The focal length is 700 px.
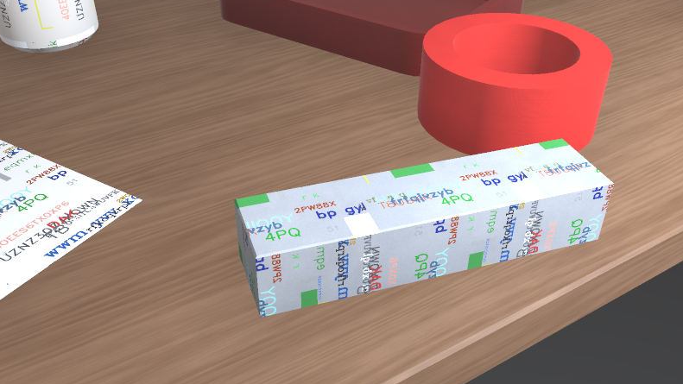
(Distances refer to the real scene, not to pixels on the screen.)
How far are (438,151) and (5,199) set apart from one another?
24.5 centimetres

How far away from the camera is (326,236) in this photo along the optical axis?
296 millimetres

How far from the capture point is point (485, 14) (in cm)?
47.0

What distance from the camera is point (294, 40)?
55.0 cm

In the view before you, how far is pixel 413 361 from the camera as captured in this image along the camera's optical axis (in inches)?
11.28

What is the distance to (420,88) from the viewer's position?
439 mm

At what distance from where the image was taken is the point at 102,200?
37.5cm

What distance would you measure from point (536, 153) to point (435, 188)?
6.3cm

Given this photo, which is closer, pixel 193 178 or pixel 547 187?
pixel 547 187

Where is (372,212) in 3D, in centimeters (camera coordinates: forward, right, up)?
(31.0, 1.4, -0.9)

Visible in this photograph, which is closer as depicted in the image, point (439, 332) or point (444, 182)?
point (439, 332)

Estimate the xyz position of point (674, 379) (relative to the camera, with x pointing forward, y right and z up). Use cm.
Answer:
(130.1, 61.9, -34.8)

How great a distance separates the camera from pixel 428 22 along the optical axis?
0.576m

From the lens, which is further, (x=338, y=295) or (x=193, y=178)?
(x=193, y=178)

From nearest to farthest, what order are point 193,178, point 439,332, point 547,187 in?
point 439,332, point 547,187, point 193,178

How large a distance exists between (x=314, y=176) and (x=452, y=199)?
0.102 meters

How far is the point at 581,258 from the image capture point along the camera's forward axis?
1.116 ft

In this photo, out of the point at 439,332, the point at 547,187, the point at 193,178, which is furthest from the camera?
the point at 193,178

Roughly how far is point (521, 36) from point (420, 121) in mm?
90

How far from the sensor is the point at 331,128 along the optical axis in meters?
0.441

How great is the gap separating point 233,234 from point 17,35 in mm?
285

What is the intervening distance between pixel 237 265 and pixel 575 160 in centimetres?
17.4

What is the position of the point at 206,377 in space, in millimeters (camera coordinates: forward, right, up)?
(278, -54, -74)
